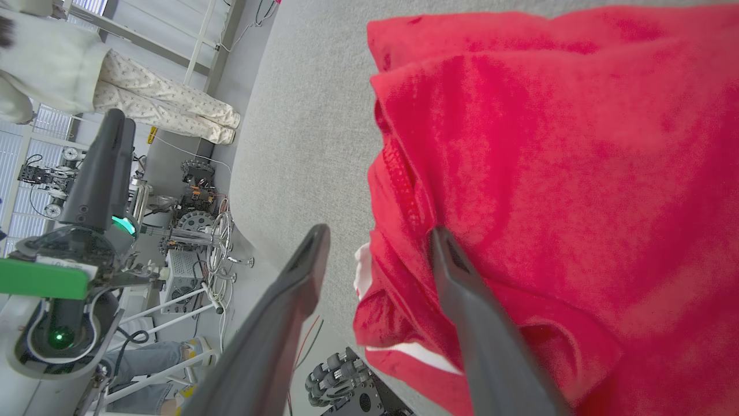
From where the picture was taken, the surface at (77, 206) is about 18.2 cm away.
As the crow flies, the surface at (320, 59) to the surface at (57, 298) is 26.1 cm.
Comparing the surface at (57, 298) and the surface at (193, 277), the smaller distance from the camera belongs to the surface at (57, 298).
